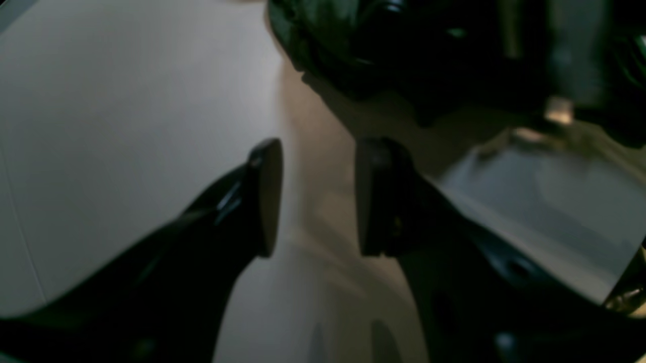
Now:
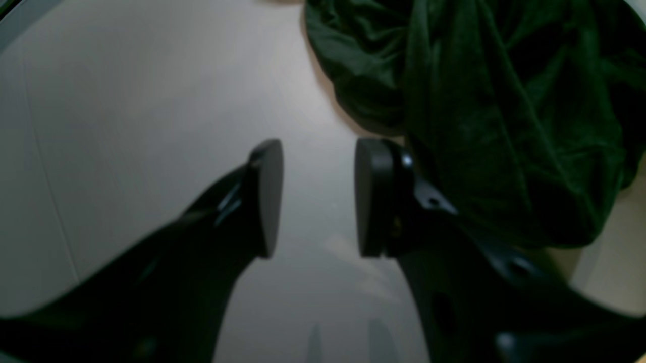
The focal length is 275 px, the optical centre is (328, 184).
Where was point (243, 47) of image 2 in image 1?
[206, 44]
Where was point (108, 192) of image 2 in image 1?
[65, 193]
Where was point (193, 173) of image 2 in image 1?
[155, 170]
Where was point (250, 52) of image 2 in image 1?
[213, 49]
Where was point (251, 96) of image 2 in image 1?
[214, 93]
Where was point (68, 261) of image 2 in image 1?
[23, 266]
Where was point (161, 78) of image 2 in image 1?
[121, 76]
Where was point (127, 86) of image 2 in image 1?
[85, 84]
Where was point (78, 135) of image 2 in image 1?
[32, 135]
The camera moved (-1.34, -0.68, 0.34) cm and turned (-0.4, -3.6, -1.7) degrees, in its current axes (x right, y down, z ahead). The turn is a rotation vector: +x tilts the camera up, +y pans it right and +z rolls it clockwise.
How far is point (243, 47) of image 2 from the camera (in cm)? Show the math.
Same point in image 1: (206, 44)
Lens distortion: small
Corrected for the turn = (206, 44) rotated by (0.4, 3.6, 1.7) degrees = (230, 42)
Shift in x = 230 − 243 = -13 px
Pixels from centre = 230 − 328 = -98 px
Depth = (focal length × move right − pixels from centre × move ahead) ÷ shift = (275 × (-1.34) − (-98) × 0.34) ÷ (-13) = (-368.5 − (-33.32)) ÷ (-13) = -335.18 ÷ (-13) = 25.8 cm
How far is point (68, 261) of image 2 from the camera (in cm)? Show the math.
Same point in image 1: (23, 266)
Lens distortion: too large to triangulate
Depth ≈ 19.7 cm
